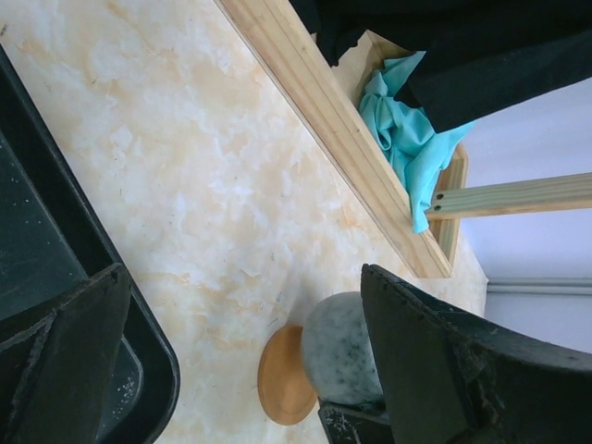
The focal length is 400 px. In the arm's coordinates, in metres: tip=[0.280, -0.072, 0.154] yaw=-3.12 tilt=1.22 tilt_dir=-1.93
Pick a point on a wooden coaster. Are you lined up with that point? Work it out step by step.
Wooden coaster: pixel (288, 397)
Going straight down, the gripper lands at: (82, 283)
Offset right in the image ≈ 0.200 m
Offset up in the image ≈ -0.098 m
Image right, in the arm's axes = (cos(yaw), sin(yaw)) = (cos(-3.12), sin(-3.12)) = (-1.000, -0.022)
Image up, in the arm's axes = (-sin(yaw), cos(yaw)) = (0.022, -1.000)
Move = offset right · image right + offset up · image up = 0.200 · (-1.000, -0.022) + (-0.098) · (0.022, -1.000) = (-0.202, 0.094) m
Target = tip + move = (0.280, -0.072) + (-0.202, 0.094) = (0.078, 0.022) m
Distance to move = √((-0.202)² + 0.094²) = 0.223 m
Lined up (within 0.02 m)? 0.223 ≥ 0.02, so no
